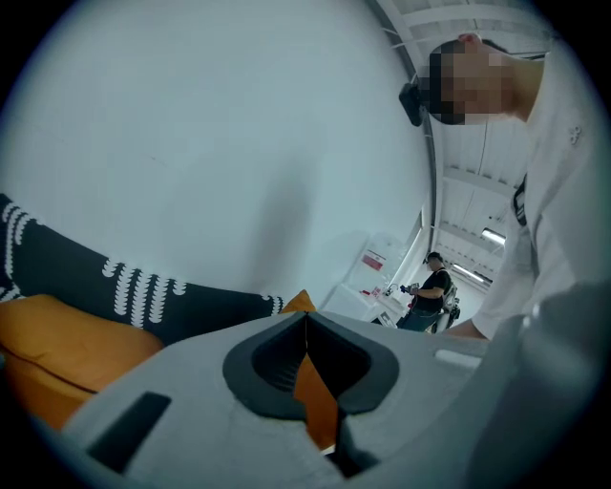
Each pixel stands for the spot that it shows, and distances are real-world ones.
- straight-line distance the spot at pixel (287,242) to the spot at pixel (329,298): 70.8 cm
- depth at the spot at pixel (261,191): 53.3 cm
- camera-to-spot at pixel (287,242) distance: 70.4 cm
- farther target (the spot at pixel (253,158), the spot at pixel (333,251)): the spot at pixel (333,251)
